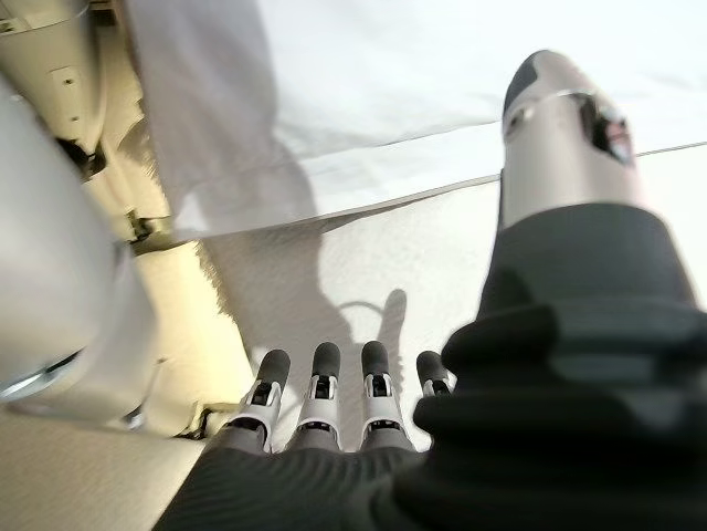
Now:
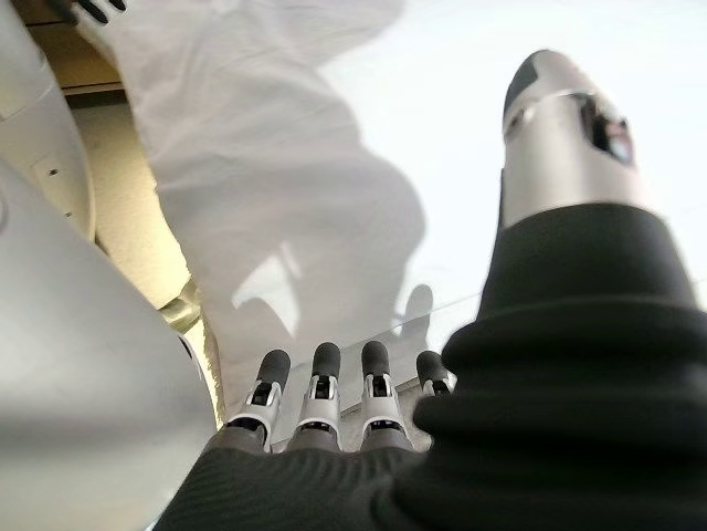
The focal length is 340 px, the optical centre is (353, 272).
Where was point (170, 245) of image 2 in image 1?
hidden
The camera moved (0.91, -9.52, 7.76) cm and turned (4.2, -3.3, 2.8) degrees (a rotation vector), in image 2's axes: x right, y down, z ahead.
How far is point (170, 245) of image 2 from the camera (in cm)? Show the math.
Same point in image 1: hidden, so can't triangulate
Depth ≈ 63.9 cm
